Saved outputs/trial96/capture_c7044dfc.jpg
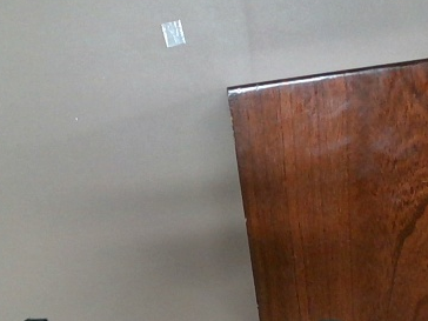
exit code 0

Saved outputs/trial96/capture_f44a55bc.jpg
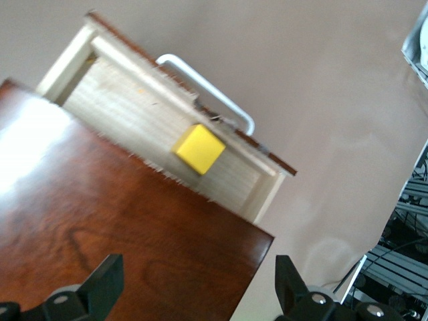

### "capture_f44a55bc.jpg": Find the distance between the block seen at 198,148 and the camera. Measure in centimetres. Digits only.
36.0

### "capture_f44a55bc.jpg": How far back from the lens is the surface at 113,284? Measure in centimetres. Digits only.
13.7

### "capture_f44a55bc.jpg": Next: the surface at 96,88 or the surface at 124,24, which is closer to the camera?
surface at 96,88

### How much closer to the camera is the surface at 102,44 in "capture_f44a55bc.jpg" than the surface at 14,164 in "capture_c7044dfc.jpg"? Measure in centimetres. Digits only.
31.1

